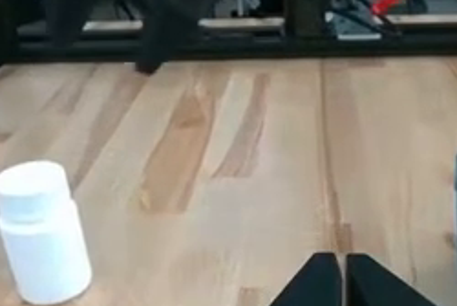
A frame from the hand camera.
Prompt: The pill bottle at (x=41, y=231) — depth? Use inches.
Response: 12.0 inches

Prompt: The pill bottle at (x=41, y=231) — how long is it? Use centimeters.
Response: 7.9 centimeters

